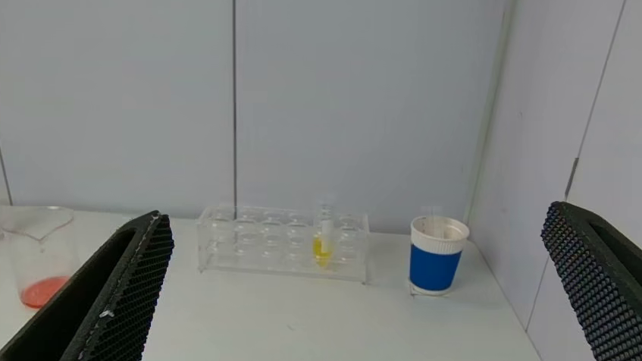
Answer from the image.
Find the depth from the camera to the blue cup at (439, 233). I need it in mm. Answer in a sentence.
The distance between the lens and the blue cup at (439, 233) is 675 millimetres.
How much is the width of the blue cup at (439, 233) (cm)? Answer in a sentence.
Measured across, the blue cup at (439, 233) comes to 6.5 centimetres.
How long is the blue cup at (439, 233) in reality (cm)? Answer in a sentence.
Physically, the blue cup at (439, 233) is about 10.7 centimetres in length.
